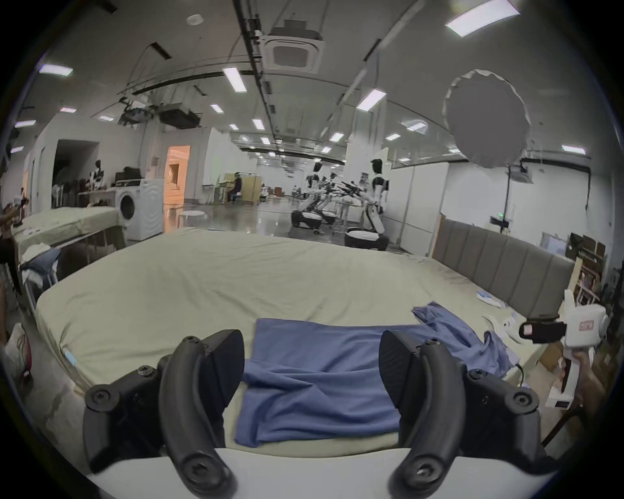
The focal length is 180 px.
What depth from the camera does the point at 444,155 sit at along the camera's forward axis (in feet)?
22.369

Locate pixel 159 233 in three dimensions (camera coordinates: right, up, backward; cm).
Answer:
(-236.5, 26.7, -221.3)

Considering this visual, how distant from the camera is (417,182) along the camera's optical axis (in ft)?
10.210

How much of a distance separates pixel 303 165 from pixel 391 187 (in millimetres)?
4948

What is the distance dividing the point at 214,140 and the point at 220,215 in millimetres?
3888

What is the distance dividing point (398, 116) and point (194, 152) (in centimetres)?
847.8

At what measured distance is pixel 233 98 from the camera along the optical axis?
5.696m

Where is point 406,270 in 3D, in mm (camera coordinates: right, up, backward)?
(519, -112, -926)

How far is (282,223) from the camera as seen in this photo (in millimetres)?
4677

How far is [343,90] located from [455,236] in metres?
6.898

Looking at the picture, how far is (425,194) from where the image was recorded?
2.861m

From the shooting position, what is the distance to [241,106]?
19.717 feet

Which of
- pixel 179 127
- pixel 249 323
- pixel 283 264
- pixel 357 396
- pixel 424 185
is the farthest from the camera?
pixel 179 127

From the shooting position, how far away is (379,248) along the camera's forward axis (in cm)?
279.8

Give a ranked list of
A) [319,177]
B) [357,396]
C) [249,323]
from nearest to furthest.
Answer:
[357,396] < [249,323] < [319,177]

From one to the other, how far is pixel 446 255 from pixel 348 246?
1853 millimetres

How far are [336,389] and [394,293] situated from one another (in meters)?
0.483

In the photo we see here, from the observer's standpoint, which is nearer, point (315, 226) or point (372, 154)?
point (315, 226)

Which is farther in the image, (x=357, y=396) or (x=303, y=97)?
(x=303, y=97)

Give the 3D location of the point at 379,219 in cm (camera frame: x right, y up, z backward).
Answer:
(109.7, 50.9, -285.9)

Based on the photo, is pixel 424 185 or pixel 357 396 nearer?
pixel 357 396

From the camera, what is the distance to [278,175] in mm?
7623

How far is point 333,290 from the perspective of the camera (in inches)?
23.75
